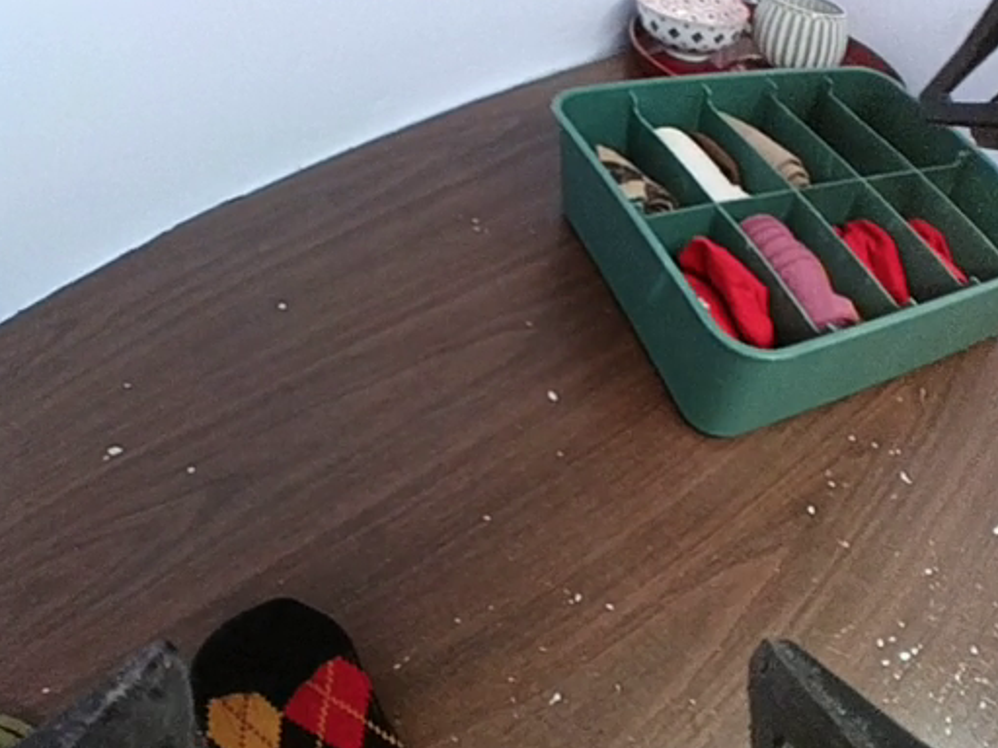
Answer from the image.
Question: To put the argyle sock at 293,721 where the red sock at 864,236 is, should it go right or left in the photo?
Answer: Right

Question: Which is it for the red sock at 864,236 to reach the argyle sock at 293,721: farther from the camera, or closer to it?
Answer: Closer

Question: From what you can see on screen, is the red sock at 864,236 up or down from the argyle sock at 293,721?
Answer: Up

